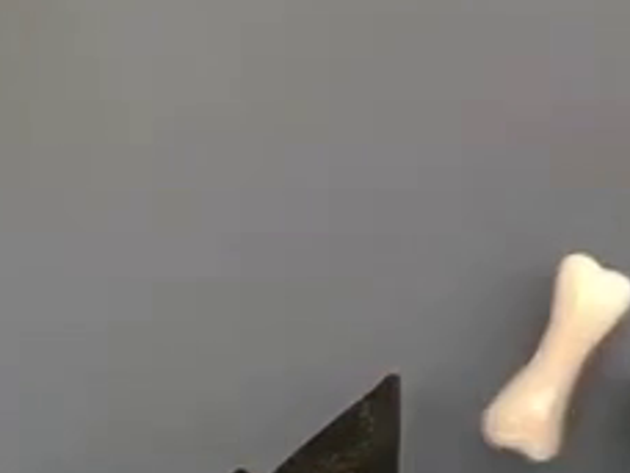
[request] Not the pixel distance, the real one: how far is the surface at (31, 200) from the surface at (357, 286)? Reply in plain English.
[reply] The distance separating the surface at (31, 200) and the surface at (357, 286) is roughly 4.5 centimetres.
[request] If I'm looking through this camera, how far away is the small white bone at pixel (562, 355)? Reply in plain English.
[reply] From where the picture was taken, the small white bone at pixel (562, 355) is about 10.5 centimetres away.
[request] Find the distance between the surface at (192, 186) and the camera. Reply in plain English.
[reply] In camera coordinates, the surface at (192, 186) has a depth of 12.0 centimetres.
[request] How far is the surface at (31, 200) from where the picture was taken? Reply in plain English.
[reply] Relative to the camera, the surface at (31, 200) sits at a depth of 12.3 centimetres.
[request] Is the surface at (266, 302) less than 20 centimetres away from where the picture was taken? True or false?
[reply] true
[request] what is distance between the surface at (192, 186) and the small white bone at pixel (562, 355)
Reply in plain English.
[reply] The actual distance between the surface at (192, 186) and the small white bone at pixel (562, 355) is close to 5.2 centimetres.
[request] How far back from the lens is the surface at (122, 344)? Reply in plain English.
[reply] Relative to the camera, the surface at (122, 344) sits at a depth of 11.8 centimetres.
